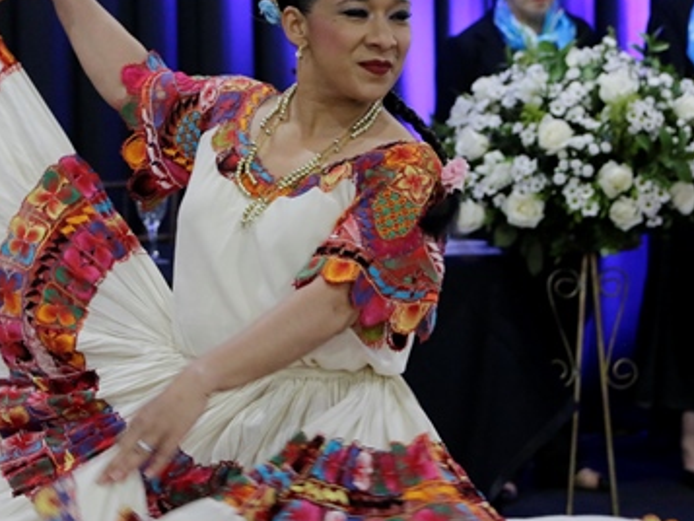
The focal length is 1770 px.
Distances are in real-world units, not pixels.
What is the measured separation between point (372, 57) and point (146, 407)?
62 cm

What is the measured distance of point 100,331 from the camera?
271cm

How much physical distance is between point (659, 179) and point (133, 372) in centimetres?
210

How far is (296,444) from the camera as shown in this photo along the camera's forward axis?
8.26ft

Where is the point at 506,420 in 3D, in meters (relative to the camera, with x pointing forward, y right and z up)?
(4.52, 0.41, -0.41)

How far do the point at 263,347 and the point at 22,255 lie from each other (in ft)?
2.00

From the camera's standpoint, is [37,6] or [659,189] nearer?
[659,189]

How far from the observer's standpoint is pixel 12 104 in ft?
9.76

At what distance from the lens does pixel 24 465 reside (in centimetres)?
260

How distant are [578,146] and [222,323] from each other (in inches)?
77.0

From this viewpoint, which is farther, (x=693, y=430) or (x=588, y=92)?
(x=693, y=430)

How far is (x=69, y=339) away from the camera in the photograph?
269cm

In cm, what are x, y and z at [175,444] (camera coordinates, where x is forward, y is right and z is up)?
(223, -21, -23)

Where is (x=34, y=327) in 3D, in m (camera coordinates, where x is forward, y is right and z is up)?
(2.71, -0.48, -0.10)

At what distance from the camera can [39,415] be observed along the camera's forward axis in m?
2.64

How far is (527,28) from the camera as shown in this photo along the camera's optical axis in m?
5.23

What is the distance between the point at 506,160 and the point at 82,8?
5.64ft

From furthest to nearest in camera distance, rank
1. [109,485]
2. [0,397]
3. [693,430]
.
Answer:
[693,430], [0,397], [109,485]

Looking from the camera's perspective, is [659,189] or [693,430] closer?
[659,189]

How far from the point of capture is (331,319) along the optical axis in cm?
237

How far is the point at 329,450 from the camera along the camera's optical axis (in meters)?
2.51

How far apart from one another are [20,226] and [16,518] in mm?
519

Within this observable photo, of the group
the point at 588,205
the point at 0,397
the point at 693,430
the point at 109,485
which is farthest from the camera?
the point at 693,430
